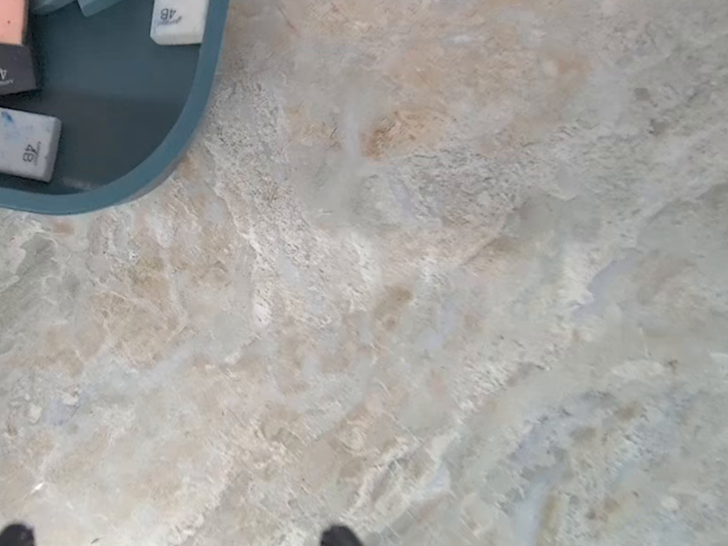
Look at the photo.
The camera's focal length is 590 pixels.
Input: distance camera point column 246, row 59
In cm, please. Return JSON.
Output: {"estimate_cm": 24.1}
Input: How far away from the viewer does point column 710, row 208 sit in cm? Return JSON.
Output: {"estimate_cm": 27.0}
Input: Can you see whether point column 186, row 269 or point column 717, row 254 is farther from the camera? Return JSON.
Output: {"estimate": "point column 717, row 254"}
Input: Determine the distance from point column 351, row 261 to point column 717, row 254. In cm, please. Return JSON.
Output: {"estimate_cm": 13.3}
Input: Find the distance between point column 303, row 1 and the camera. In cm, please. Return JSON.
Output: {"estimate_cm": 24.6}
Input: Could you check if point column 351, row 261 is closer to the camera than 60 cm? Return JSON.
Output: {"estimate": true}
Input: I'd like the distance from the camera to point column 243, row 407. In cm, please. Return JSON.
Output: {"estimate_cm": 23.7}
